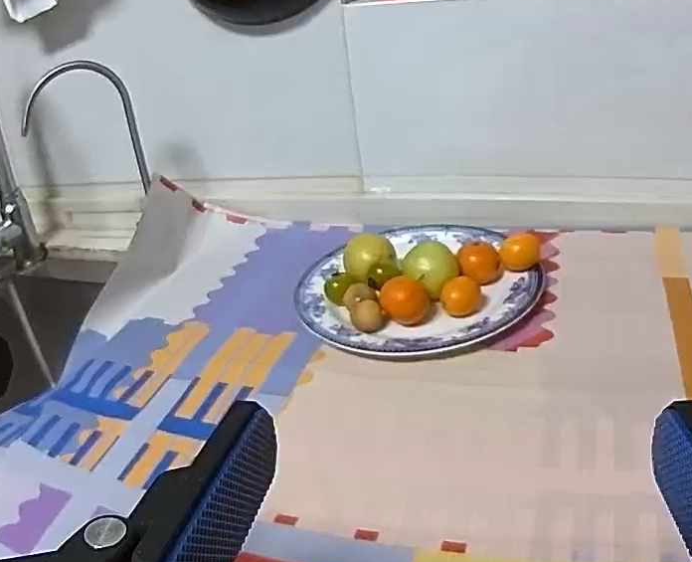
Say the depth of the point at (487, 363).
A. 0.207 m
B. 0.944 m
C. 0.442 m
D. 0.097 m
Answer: C
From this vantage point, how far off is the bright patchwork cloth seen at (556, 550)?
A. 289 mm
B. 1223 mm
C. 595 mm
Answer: A
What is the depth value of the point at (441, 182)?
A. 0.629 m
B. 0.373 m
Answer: A
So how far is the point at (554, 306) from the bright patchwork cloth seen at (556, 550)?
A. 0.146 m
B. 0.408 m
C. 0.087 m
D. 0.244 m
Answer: D
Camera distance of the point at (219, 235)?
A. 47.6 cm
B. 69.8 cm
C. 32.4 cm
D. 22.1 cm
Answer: B
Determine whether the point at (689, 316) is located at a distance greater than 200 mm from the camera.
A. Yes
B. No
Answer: A
